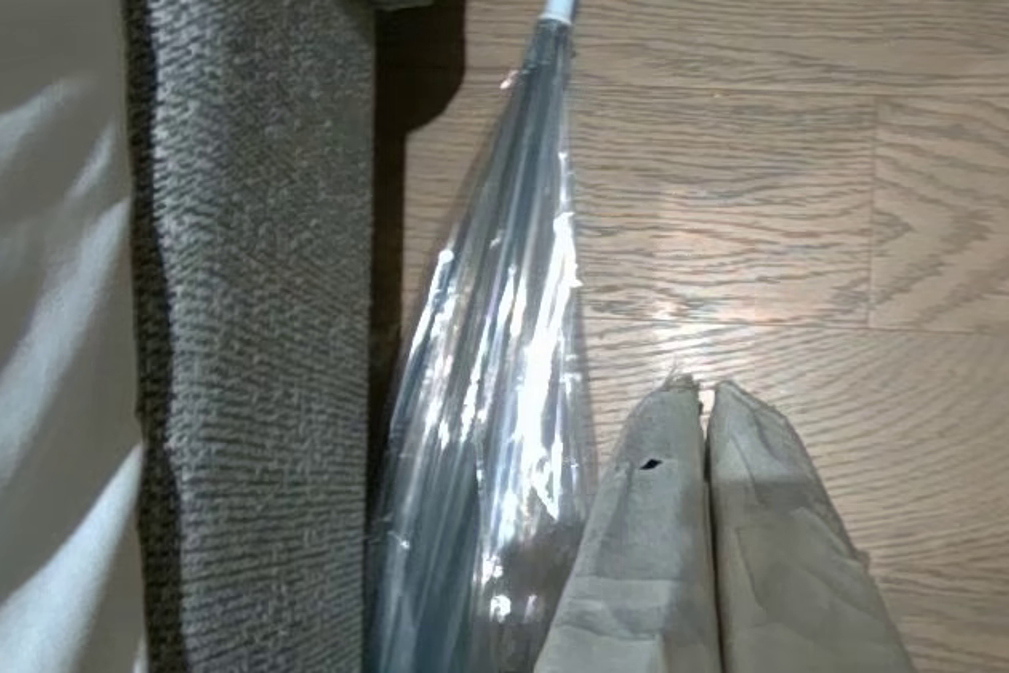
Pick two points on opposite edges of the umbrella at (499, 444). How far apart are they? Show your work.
Actual size ≈ 11.1 cm
Edges: (390, 425), (592, 460)
Size in pixels = sqrt((592 - 390)^2 + (460 - 425)^2) = 205 px
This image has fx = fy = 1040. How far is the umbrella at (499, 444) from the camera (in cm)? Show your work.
Depth = focal length * actual size / size in pixels = 1040 * 11.1 / 205 = 56.3 cm
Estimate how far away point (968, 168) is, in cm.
58.5
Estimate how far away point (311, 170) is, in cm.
37.5
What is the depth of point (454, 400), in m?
0.54
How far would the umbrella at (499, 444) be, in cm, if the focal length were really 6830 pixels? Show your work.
Depth = focal length * actual size / size in pixels = 6830 * 11.1 / 205 = 369.8 cm
